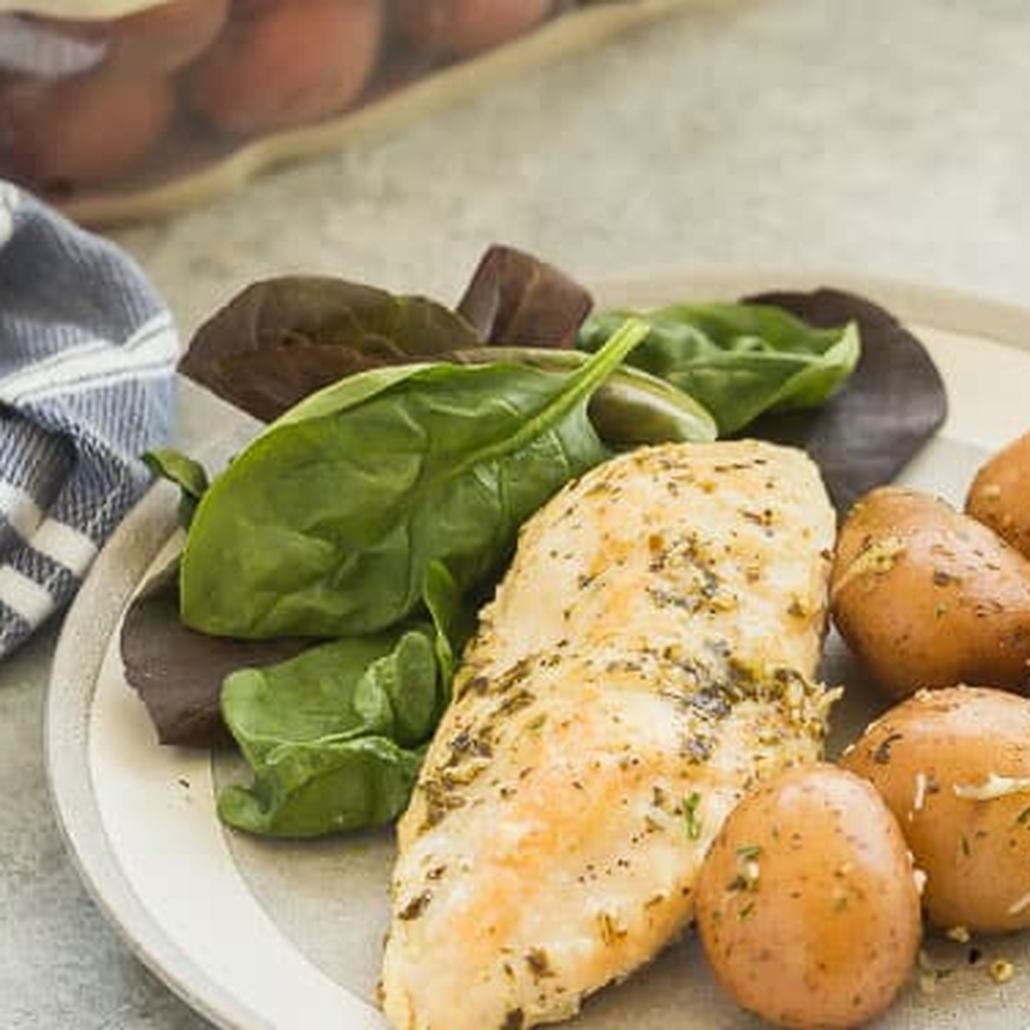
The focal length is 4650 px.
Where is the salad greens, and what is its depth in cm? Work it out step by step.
Pixel: (450, 491)
Edges: (130, 664), (853, 294)
Size in pixels = sqrt((853 - 130)^2 + (664 - 294)^2) = 812 px
Physical size: about 16.7 cm
Distance = focal length * physical size / size in pixels = 4650 * 16.7 / 812 = 95.6 cm
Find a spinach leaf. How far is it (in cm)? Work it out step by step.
Pixel: (390, 491)
Edges: (182, 601), (642, 338)
Size in pixels = sqrt((642 - 182)^2 + (601 - 338)^2) = 530 px
Physical size: about 10.8 cm
Distance = focal length * physical size / size in pixels = 4650 * 10.8 / 530 = 94.8 cm
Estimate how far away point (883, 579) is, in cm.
92.2
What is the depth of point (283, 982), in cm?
87.6
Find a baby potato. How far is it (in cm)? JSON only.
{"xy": [995, 806], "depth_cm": 86.3}
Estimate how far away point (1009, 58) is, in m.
1.226
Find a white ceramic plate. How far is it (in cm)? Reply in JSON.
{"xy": [675, 1023], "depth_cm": 86.9}
